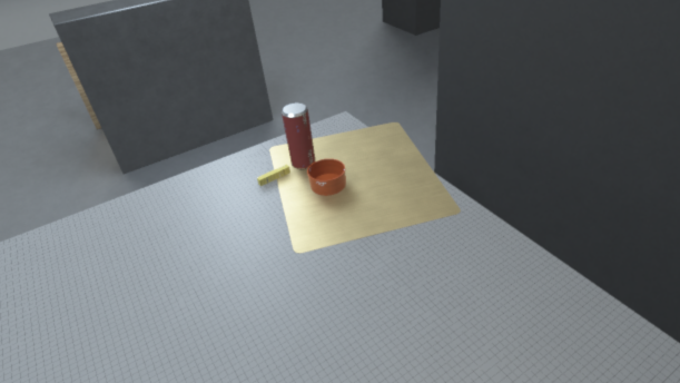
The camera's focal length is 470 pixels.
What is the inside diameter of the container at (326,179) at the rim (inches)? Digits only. 2.8
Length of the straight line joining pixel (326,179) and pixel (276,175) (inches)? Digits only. 4.2
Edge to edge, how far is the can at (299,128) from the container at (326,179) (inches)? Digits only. 1.3
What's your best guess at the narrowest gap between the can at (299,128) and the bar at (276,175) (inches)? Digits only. 0.5
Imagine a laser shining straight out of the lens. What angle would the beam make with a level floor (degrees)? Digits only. 38
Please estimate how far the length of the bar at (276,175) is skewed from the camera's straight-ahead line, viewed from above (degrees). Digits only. 59
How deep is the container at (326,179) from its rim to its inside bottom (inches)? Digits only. 1.4
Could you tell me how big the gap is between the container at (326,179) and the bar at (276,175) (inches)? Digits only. 2.3
